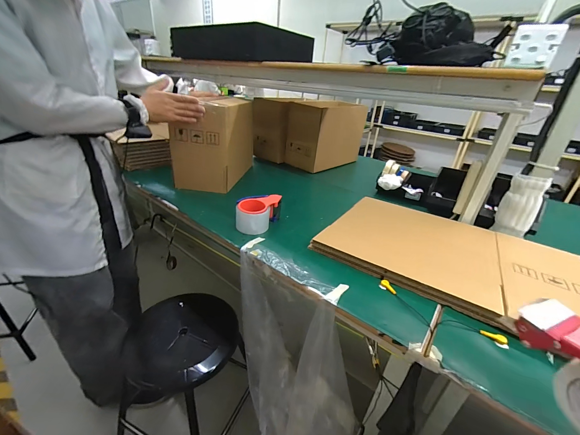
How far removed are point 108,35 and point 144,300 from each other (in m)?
1.058

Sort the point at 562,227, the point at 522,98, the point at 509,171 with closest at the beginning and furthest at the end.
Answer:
the point at 522,98 → the point at 509,171 → the point at 562,227

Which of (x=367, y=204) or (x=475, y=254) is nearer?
(x=475, y=254)

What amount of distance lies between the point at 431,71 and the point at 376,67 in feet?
0.501

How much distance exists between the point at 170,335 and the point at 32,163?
632mm

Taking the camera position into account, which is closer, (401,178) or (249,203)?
(249,203)

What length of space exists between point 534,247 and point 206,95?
126.4 centimetres

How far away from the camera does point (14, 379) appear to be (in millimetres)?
1044

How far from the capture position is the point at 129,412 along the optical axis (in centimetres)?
94.1

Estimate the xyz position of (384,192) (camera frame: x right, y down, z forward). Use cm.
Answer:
(39.1, -10.3, 108.3)

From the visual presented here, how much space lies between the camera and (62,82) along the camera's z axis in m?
0.583

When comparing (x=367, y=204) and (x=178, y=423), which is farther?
(x=178, y=423)

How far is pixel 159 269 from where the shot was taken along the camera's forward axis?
1.238 meters

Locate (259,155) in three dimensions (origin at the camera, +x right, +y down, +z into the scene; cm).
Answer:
(-16.6, -34.2, 143.8)

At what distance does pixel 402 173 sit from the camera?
1115mm

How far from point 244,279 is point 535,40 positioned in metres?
0.887

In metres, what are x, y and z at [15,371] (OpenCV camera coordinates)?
(-1.123, 0.628, 1.065)

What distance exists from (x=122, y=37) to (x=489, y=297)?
3.994ft

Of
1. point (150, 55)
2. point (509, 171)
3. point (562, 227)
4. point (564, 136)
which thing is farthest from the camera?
point (150, 55)

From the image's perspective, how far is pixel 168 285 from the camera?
4.324 feet

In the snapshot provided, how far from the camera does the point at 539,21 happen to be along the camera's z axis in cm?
62.2

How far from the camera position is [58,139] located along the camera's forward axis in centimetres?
63.6
